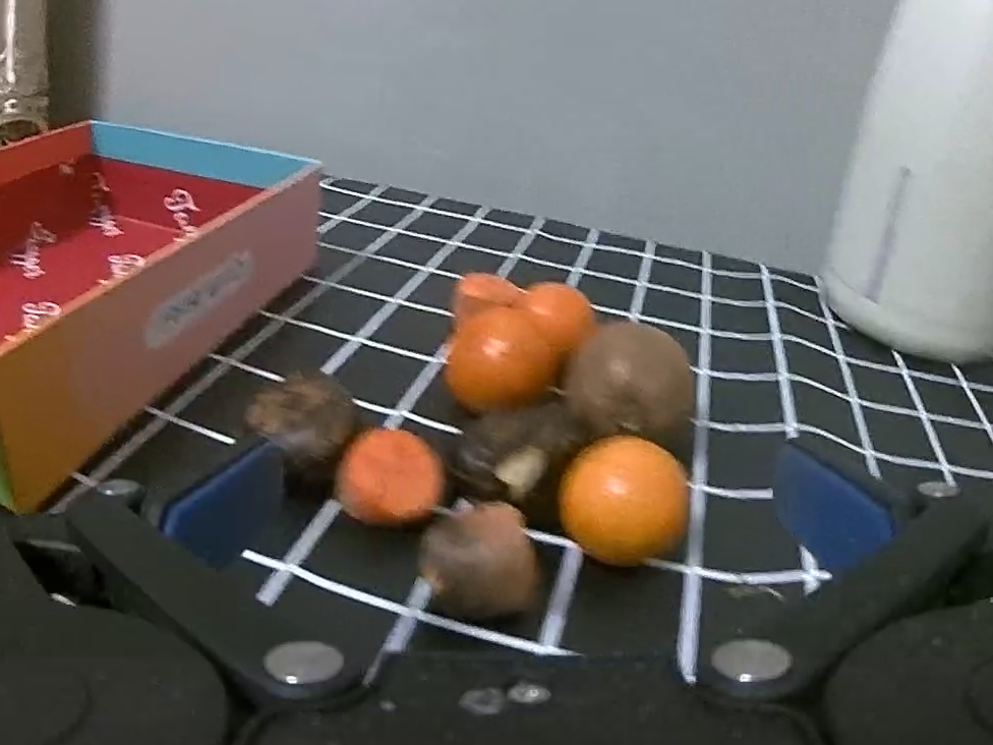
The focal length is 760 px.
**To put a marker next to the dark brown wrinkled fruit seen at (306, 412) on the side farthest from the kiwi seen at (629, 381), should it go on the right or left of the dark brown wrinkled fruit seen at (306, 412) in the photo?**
Left

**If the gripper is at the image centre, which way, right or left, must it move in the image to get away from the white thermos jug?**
Left

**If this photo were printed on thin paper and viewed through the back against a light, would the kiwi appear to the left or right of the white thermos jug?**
Right

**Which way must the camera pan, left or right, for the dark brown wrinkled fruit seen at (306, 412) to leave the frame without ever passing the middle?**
Right

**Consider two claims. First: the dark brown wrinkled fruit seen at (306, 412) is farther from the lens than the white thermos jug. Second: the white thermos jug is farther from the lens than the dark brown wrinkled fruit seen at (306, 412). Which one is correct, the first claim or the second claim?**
The second claim

